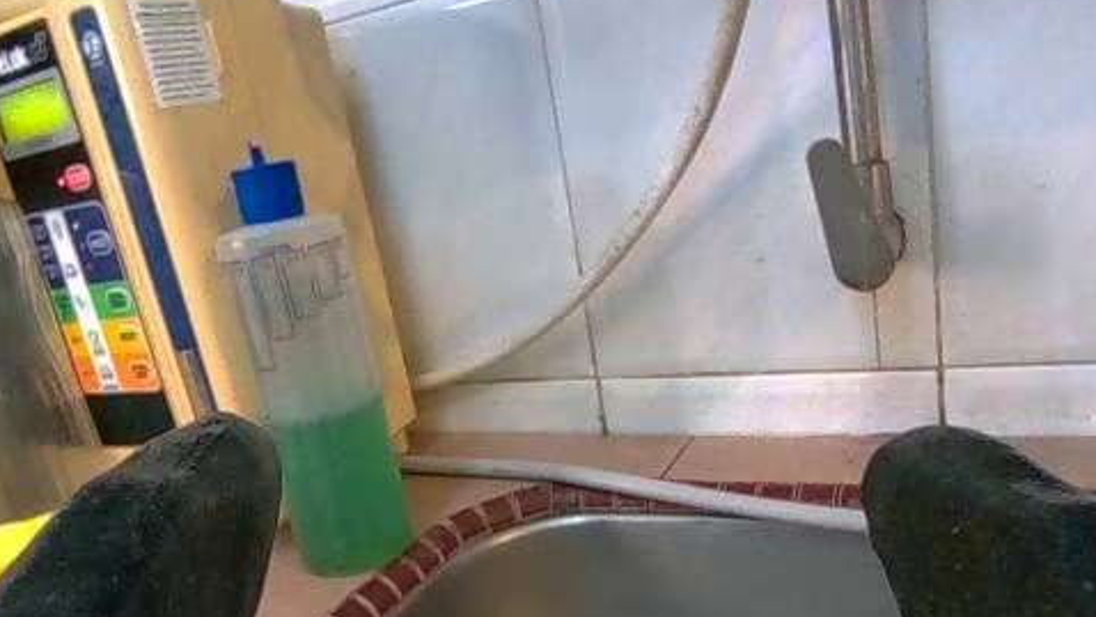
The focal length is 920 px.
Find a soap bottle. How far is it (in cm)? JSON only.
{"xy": [292, 269], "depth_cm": 40.2}
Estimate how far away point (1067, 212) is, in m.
0.413
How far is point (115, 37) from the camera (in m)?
0.403
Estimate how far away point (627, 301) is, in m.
0.527
